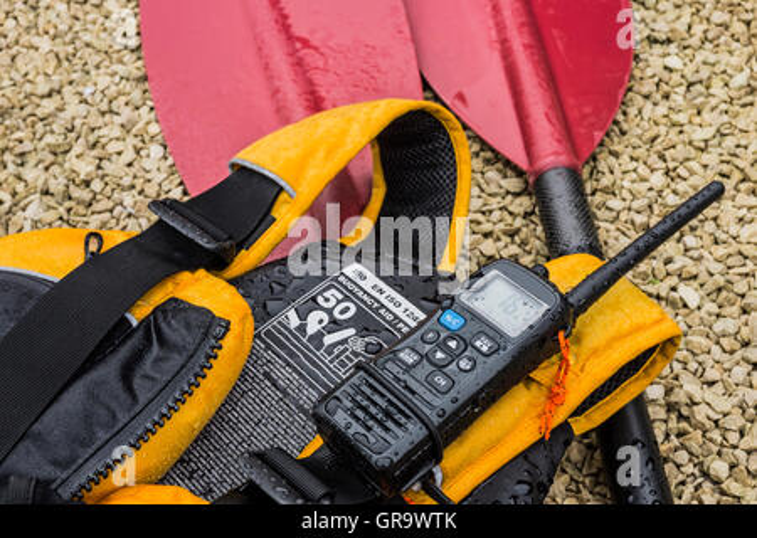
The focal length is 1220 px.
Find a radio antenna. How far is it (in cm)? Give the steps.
Position in the image: (640, 249)
Endpoints: (571, 305), (722, 184)
Span in the image = sqrt((722 - 571)^2 + (305 - 184)^2) = 193 px
True span: about 9.7 cm
Depth = focal length * true span / span in the image = 1220 * 9.7 / 193 = 61.3 cm
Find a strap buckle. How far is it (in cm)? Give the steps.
Position in the image: (195, 229)
Endpoints: (153, 200), (234, 256)
Span in the image = sqrt((234 - 153)^2 + (256 - 200)^2) = 98 px
True span: about 5.1 cm
Depth = focal length * true span / span in the image = 1220 * 5.1 / 98 = 63.5 cm
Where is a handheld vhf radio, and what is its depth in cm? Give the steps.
Position in the image: (465, 360)
Endpoints: (337, 451), (717, 182)
Span in the image = sqrt((717 - 337)^2 + (451 - 182)^2) = 466 px
True span: about 22.0 cm
Depth = focal length * true span / span in the image = 1220 * 22.0 / 466 = 57.6 cm
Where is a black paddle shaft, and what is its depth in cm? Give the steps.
Position in the image: (629, 417)
Endpoints: (552, 168), (646, 501)
Span in the image = sqrt((646 - 552)^2 + (501 - 168)^2) = 346 px
True span: about 19.6 cm
Depth = focal length * true span / span in the image = 1220 * 19.6 / 346 = 69.1 cm
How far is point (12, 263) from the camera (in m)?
0.628
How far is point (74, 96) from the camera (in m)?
0.885
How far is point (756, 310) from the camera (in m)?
0.754
